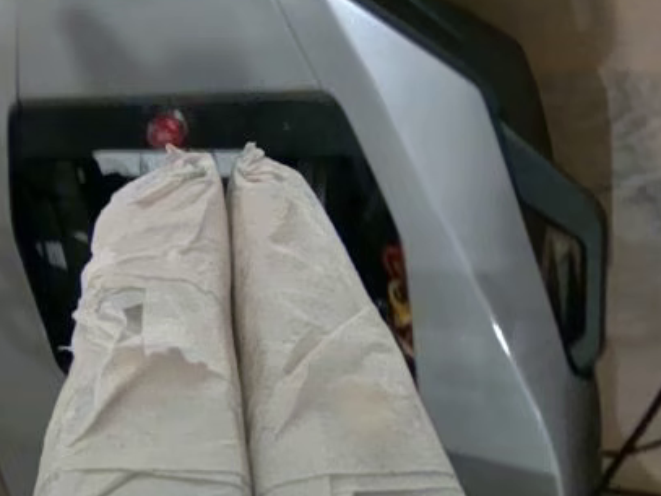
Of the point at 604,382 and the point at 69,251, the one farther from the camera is the point at 604,382.
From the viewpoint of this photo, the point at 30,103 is 78.9 cm away.
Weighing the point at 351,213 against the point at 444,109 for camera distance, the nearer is the point at 444,109.
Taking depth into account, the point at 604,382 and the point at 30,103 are 67.4 cm apart.
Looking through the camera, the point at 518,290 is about 80.4 cm away.
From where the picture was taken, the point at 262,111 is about 75.4 cm away.
